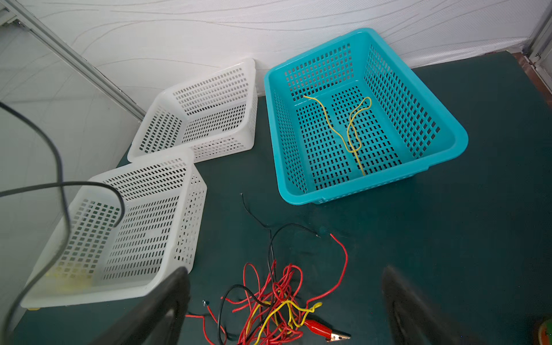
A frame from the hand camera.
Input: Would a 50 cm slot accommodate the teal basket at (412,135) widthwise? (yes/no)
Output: yes
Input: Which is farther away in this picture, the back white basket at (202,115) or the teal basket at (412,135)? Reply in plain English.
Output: Probably the back white basket.
